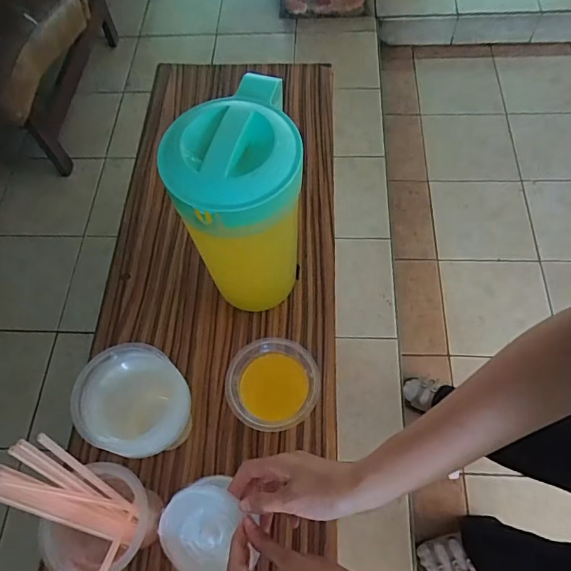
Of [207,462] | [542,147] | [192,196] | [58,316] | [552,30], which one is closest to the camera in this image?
[192,196]

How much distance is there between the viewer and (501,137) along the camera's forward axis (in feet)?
5.037

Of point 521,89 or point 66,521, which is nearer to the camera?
point 66,521

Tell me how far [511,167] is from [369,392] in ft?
2.973

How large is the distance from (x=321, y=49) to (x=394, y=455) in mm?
1580

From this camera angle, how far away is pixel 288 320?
0.581 m

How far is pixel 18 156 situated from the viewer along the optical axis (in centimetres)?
131.8

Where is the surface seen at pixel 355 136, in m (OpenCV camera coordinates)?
(0.220, -0.466, 1.452)

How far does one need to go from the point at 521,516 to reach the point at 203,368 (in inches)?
37.50

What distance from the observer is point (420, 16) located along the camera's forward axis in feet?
5.469

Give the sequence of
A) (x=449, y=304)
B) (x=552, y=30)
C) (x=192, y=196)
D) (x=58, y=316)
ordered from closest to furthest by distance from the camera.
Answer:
(x=192, y=196)
(x=58, y=316)
(x=449, y=304)
(x=552, y=30)

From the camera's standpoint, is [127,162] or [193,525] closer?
[193,525]

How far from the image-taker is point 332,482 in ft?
1.230

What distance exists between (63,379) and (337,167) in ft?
3.052

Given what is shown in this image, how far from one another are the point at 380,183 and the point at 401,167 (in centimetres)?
12.1

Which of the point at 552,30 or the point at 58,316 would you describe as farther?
the point at 552,30

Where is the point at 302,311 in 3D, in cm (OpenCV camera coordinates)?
(2.1, 3.2, 58.4)

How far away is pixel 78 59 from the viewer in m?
1.523

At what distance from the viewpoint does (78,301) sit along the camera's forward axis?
46.87 inches

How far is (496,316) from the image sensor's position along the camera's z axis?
1.288 m

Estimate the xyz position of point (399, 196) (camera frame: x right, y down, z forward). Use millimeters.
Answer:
(356, -277, 1449)

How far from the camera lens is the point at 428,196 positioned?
1461 mm

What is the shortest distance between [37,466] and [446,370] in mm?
1040
